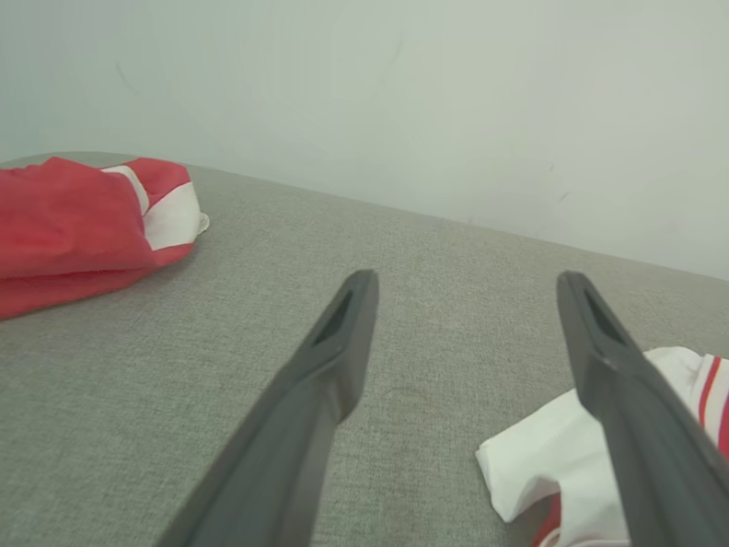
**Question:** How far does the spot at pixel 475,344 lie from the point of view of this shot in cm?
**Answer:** ~27.4 cm.

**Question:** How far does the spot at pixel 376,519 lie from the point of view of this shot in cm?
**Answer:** ~19.1 cm.

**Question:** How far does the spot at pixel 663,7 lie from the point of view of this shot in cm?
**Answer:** ~45.8 cm.

